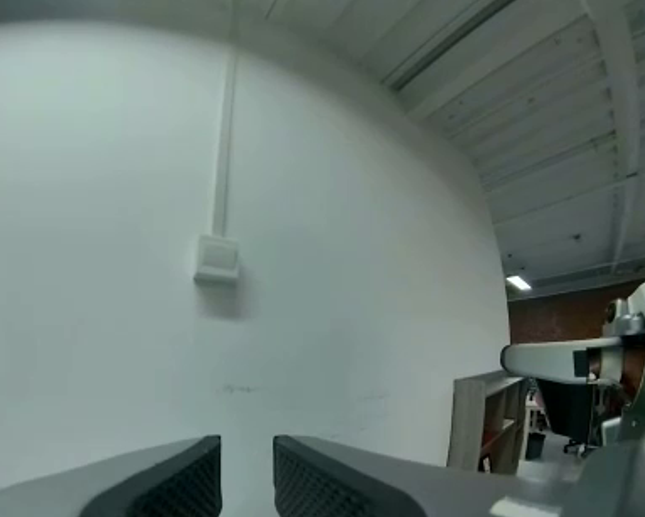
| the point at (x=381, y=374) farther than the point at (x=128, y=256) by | 32.6 centimetres |
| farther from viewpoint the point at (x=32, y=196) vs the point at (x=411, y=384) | The point at (x=411, y=384) |
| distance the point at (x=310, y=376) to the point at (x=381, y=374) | 26.7 centimetres |
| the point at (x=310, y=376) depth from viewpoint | 56.9 centimetres |
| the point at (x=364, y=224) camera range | 86.3 centimetres |
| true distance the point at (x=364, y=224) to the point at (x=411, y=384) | 55.5 centimetres |
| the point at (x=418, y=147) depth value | 141.4 centimetres |
